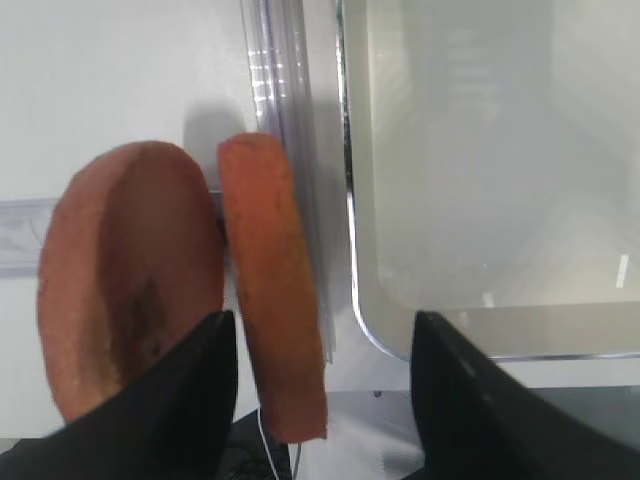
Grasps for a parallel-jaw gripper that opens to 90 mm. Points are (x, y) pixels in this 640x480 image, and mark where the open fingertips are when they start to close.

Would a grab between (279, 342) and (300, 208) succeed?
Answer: No

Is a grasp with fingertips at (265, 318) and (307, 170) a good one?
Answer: No

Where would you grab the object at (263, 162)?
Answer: [[219, 293], [365, 263]]

